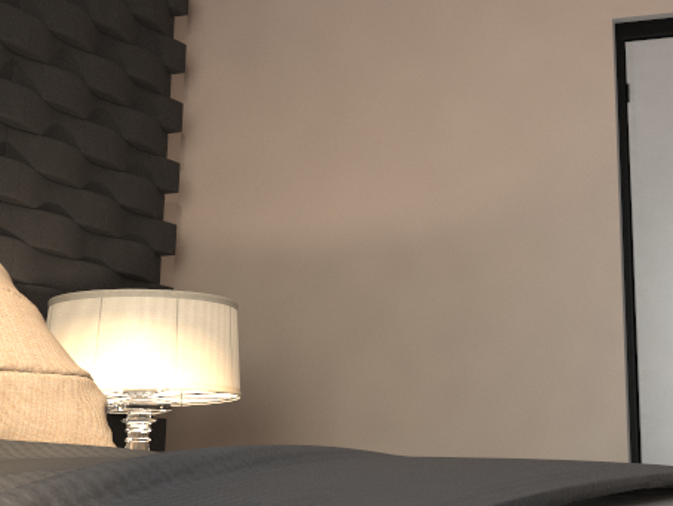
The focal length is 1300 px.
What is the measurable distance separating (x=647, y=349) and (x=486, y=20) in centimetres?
119

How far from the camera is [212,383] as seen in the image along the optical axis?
317cm

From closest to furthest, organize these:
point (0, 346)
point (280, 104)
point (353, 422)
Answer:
point (0, 346), point (353, 422), point (280, 104)

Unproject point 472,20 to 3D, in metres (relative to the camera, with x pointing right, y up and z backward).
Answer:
(0.43, 0.75, -4.22)

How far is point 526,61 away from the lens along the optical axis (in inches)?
162

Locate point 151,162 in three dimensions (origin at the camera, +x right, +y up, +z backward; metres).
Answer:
(-0.55, 0.28, -4.24)

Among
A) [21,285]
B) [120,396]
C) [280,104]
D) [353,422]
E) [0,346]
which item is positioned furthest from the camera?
[280,104]

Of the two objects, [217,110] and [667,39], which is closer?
[667,39]

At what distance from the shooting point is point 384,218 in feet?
13.8

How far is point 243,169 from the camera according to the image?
4.43 metres

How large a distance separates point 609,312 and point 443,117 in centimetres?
84

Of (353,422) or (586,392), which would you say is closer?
(586,392)

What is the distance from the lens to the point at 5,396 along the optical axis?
1684 mm

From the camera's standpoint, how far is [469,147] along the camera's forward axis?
4.14 meters

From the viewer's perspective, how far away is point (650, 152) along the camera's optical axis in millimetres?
3956

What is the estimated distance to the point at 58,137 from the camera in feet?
12.5

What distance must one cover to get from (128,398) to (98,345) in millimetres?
439

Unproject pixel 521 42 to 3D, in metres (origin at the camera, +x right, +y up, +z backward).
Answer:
(0.58, 0.67, -4.14)

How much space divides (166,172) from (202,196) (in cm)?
22

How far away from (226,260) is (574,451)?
1309 mm

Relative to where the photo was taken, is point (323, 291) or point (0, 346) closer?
point (0, 346)

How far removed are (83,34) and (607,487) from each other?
10.9ft

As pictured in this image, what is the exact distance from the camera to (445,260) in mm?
4099
